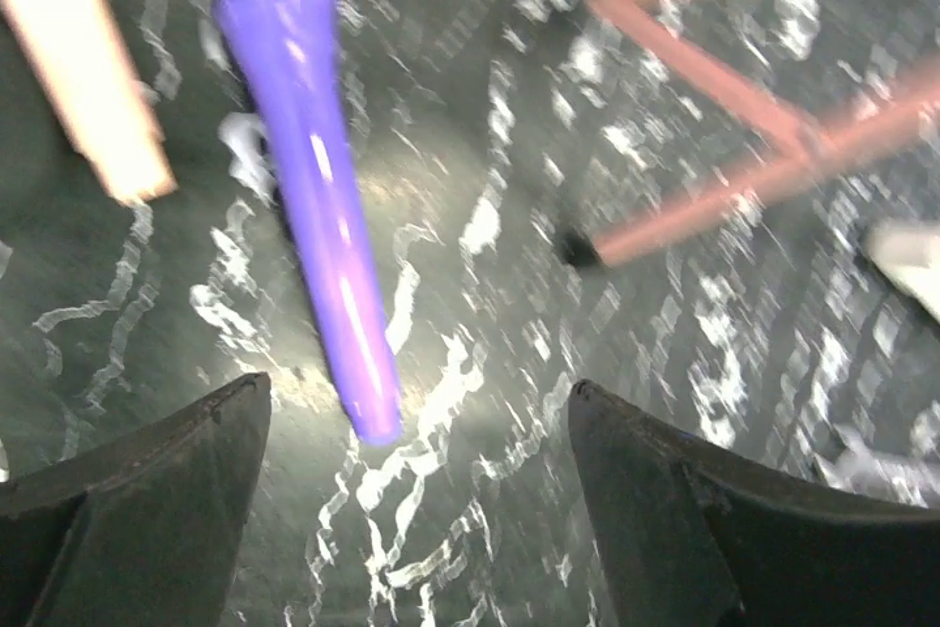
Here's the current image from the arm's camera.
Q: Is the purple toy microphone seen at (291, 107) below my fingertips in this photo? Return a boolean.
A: False
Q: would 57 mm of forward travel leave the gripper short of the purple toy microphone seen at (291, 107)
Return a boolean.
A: True
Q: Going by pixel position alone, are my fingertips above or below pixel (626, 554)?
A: Above
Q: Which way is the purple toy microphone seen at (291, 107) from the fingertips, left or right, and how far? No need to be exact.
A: 2 in left
